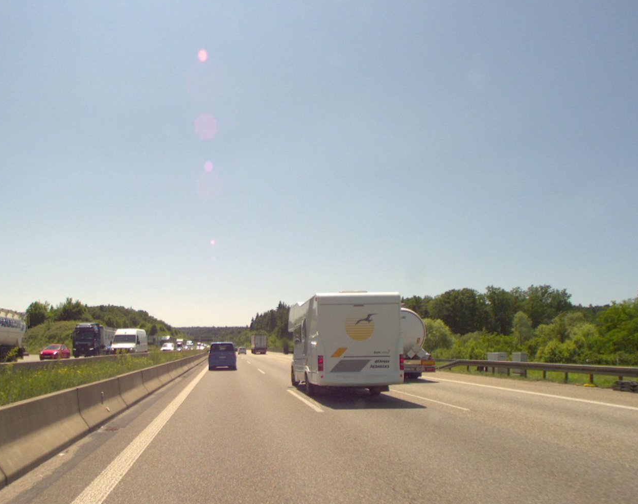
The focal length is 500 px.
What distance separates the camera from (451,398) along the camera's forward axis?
13.7 m

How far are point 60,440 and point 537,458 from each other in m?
6.66

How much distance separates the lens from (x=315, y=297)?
45.6ft

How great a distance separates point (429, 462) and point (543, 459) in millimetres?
1520

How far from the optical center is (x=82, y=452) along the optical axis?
20.9 feet

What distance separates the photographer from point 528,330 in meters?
82.0

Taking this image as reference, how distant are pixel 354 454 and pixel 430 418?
13.2ft

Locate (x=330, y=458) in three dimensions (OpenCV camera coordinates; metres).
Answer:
(0.14, 2.69, 6.41)

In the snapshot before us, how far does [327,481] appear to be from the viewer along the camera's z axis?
5.25 meters

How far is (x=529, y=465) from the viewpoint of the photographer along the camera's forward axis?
6.34 metres

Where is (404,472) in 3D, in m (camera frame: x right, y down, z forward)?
(0.98, 2.55, 5.80)

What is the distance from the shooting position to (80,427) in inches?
298

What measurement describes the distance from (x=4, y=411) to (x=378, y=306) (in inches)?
358

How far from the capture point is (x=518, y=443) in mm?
7821

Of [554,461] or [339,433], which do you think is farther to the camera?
[339,433]

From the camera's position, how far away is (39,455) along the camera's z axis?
5656 mm

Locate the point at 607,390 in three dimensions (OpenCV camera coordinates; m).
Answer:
(8.86, 4.44, 17.36)

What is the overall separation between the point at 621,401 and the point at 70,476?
13941 millimetres

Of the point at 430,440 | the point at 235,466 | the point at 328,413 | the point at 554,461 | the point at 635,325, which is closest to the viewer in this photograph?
the point at 235,466

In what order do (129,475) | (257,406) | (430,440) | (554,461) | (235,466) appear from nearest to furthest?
(129,475), (235,466), (554,461), (430,440), (257,406)

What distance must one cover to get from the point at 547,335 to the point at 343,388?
209 feet

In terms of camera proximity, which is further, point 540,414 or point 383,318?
point 383,318

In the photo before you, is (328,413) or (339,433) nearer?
(339,433)
